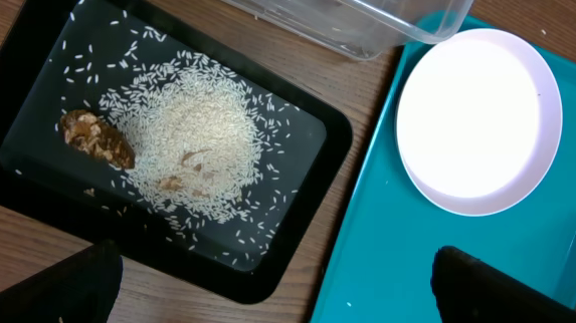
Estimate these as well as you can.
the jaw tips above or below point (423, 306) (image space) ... Above
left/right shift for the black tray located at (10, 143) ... Left 223 mm
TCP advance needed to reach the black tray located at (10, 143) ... 170 mm
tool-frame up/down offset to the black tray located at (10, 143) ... Down 47 mm
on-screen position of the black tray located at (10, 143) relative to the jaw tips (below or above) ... Above
